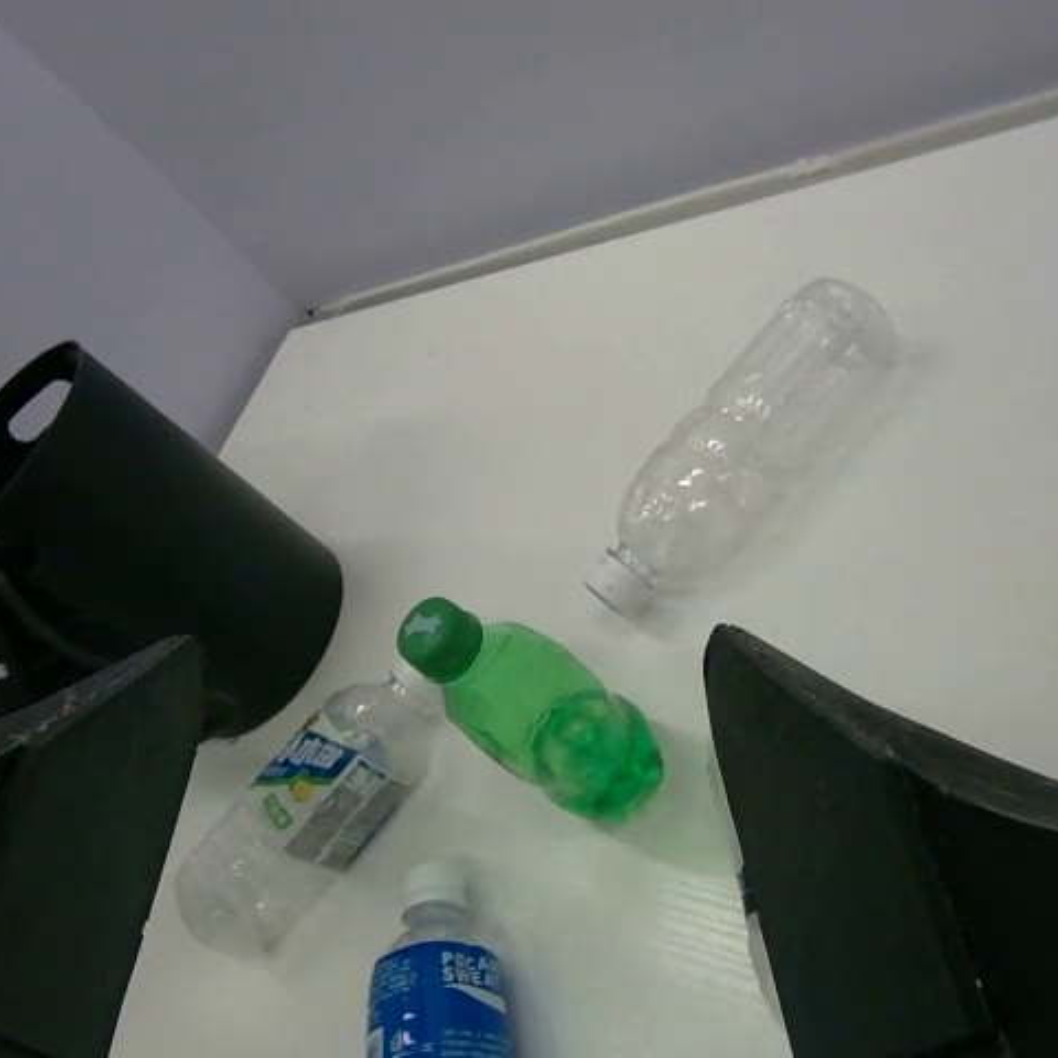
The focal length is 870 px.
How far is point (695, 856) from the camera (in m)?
0.40
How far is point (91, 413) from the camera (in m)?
0.51
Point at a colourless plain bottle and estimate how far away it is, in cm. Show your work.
Position in the image: (812, 373)
Opposite edges: (608, 605), (874, 302)
Span in pixels = sqrt((874 - 608)^2 + (605 - 302)^2) = 403 px
Physical span ≈ 20.9 cm
Depth = focal length * physical span / span in pixels = 870 * 20.9 / 403 = 45.1 cm
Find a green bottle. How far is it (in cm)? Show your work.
Position in the image: (521, 695)
Opposite edges: (488, 754), (569, 656)
Span in pixels = sqrt((569 - 488)^2 + (754 - 656)^2) = 127 px
Physical span ≈ 5.4 cm
Depth = focal length * physical span / span in pixels = 870 * 5.4 / 127 = 37.0 cm
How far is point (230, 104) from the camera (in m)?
0.81
